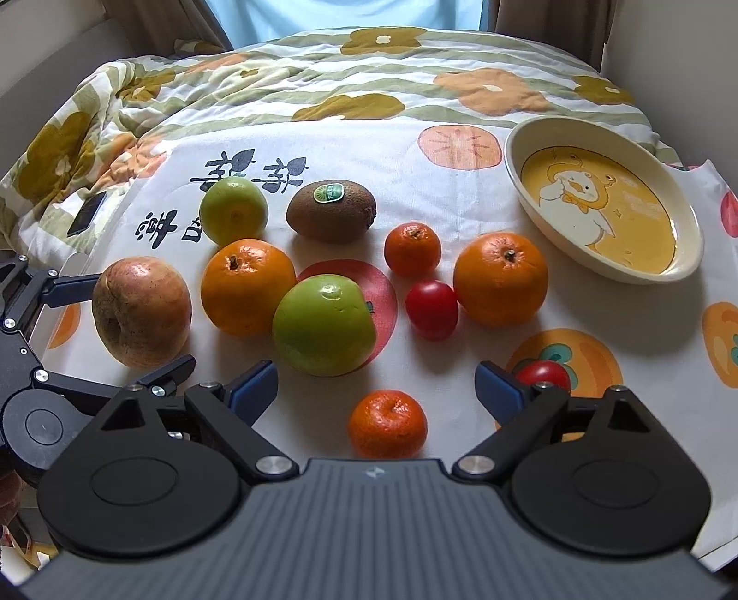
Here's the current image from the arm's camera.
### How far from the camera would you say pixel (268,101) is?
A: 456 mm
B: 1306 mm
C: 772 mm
C

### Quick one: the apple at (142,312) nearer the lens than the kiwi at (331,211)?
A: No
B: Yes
B

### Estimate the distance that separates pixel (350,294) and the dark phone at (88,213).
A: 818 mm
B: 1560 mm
A

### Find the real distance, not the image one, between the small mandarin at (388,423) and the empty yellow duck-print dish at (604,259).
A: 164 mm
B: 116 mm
A

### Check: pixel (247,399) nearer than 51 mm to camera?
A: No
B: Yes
A

